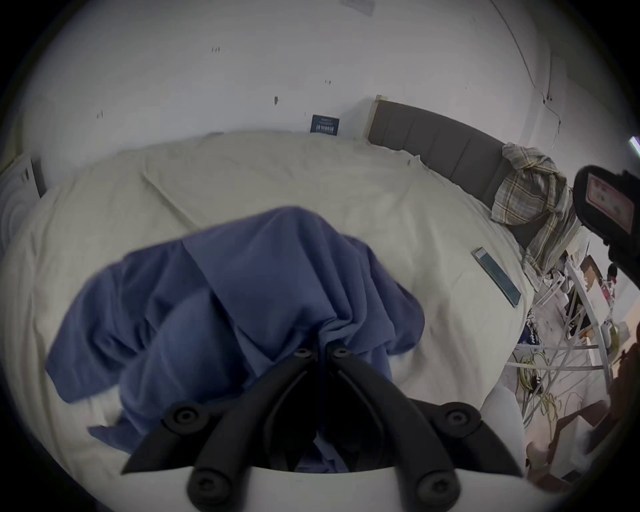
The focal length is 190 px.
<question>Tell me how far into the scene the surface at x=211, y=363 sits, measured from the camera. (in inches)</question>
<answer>4.0 in</answer>
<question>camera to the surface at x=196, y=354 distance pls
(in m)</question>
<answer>0.096 m</answer>
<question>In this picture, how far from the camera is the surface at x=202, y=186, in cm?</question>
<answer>29.5 cm</answer>
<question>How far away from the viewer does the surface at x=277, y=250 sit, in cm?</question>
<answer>12.1 cm</answer>
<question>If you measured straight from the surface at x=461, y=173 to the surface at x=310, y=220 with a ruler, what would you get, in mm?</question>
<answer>763 mm</answer>
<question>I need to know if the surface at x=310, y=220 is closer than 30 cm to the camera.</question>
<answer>yes</answer>
